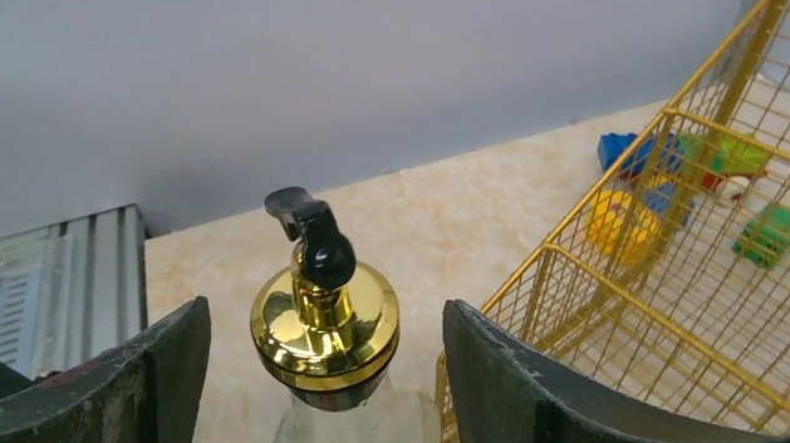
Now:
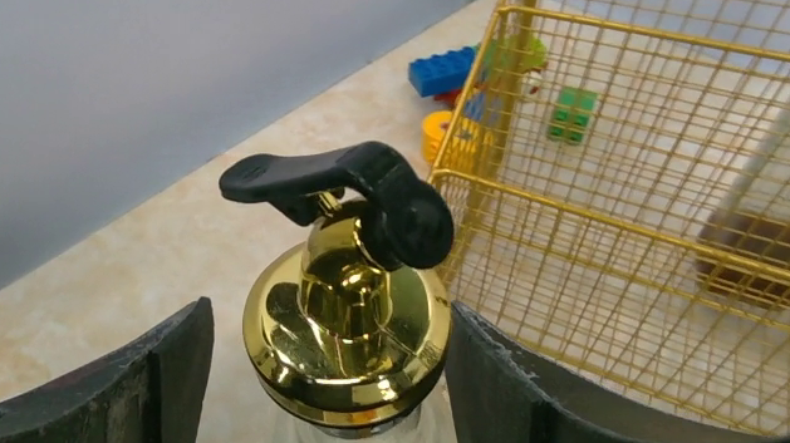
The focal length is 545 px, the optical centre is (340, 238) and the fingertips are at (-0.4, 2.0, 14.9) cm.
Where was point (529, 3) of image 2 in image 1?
[723, 109]
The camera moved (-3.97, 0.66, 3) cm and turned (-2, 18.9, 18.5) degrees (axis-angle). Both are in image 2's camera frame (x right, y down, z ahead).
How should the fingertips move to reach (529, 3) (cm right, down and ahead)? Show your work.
Same point in image 1: (723, 109)
Lens distortion: small
Without the rotation = (723, 109) rotated by (2, -18.9, -18.5) degrees = (451, 34)
Disparity in x = 451 - 529 = -78 px
Pixels from centre = 451 - 340 = 111 px
Depth = (focal length × move right - pixels from centre × move ahead) / disparity = (545 × (-3.97) - 111 × 3) / (-78) = (-2163.65 - 333) / (-78) = -2496.65 / (-78) = 32.0 cm
Right of the camera ≈ 11.1 cm
Down from the camera ≈ -13.9 cm
From the fingertips = (right, down, depth) - fingertips = (11.1, -13.9, 32.0) - (-0.4, 2.0, 14.9) = (11.5, -15.9, 17.1) cm
Would the fingertips close on that exact spot? no
